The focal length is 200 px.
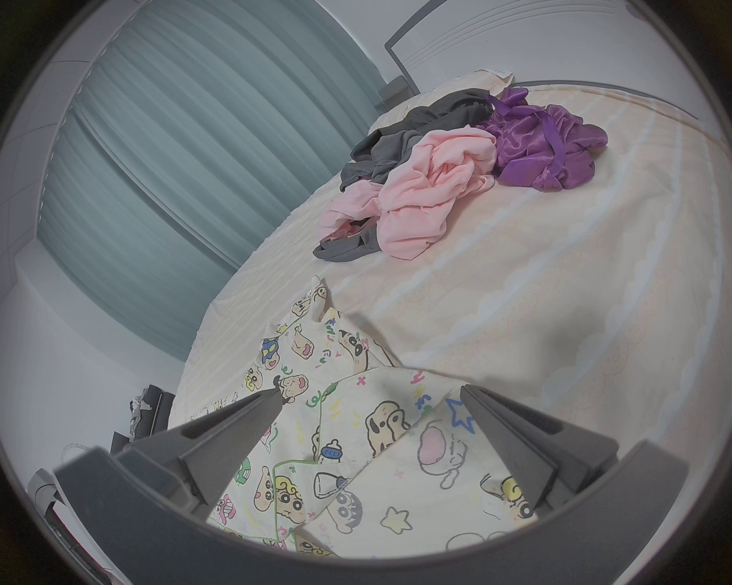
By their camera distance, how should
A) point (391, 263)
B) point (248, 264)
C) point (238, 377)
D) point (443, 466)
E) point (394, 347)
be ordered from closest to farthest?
point (443, 466)
point (394, 347)
point (391, 263)
point (238, 377)
point (248, 264)

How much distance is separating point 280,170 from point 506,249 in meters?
1.428

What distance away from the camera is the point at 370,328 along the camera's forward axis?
0.204 meters

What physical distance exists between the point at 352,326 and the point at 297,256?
0.374 m

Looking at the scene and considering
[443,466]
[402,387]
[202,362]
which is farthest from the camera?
[202,362]

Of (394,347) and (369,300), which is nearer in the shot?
(394,347)

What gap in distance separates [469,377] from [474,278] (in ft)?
0.284

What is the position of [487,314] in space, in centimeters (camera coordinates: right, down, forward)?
(9.5, 1.7, 13.9)

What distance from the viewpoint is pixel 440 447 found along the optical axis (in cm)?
10.3

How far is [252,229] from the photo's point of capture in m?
1.287

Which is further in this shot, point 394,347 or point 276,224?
point 276,224

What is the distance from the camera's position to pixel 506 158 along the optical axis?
0.179 meters

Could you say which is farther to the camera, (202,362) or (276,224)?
(276,224)

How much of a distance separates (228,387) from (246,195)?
1.304 m

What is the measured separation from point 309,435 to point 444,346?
153 mm

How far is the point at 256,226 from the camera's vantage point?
128.3cm

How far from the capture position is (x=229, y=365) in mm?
391

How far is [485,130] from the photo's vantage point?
20.4cm

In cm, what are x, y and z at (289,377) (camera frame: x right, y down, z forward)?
(-9.4, 10.4, 22.3)

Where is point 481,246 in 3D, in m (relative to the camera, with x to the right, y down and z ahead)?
(0.116, -0.047, 0.177)

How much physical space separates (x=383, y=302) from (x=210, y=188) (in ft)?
5.041

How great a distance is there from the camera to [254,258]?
0.942 meters

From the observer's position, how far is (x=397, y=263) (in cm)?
24.1
